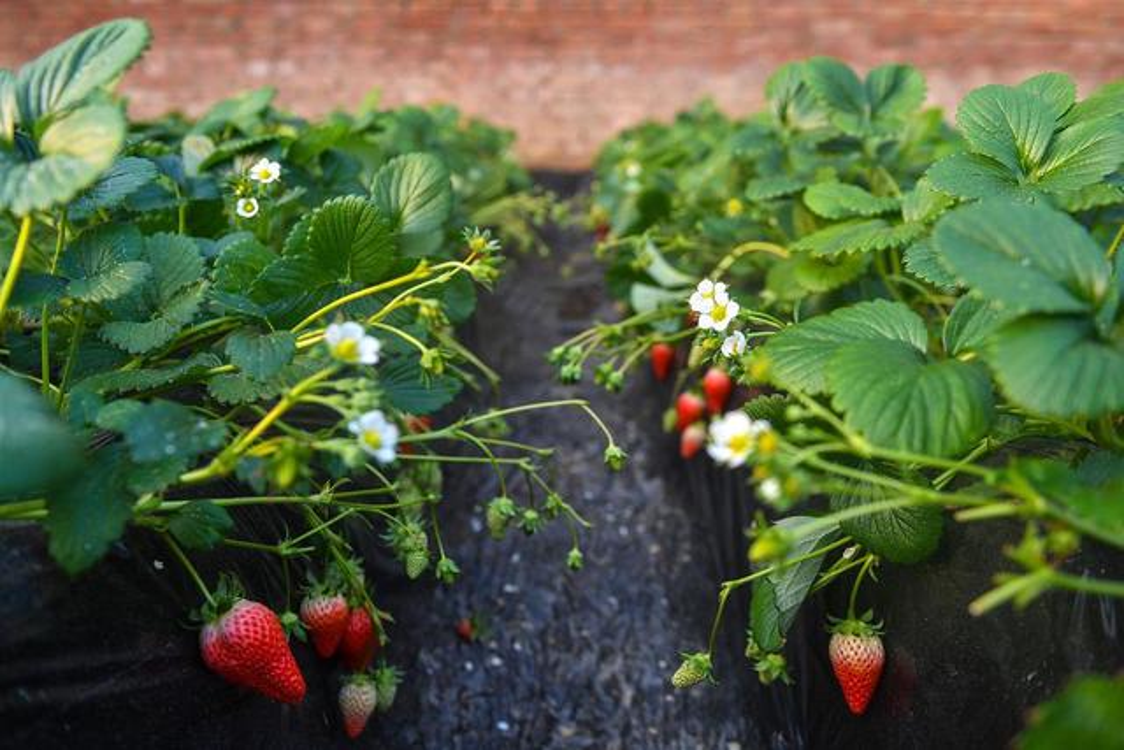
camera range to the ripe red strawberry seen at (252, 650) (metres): 0.705
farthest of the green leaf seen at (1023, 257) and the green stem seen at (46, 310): green stem
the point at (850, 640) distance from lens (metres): 0.757
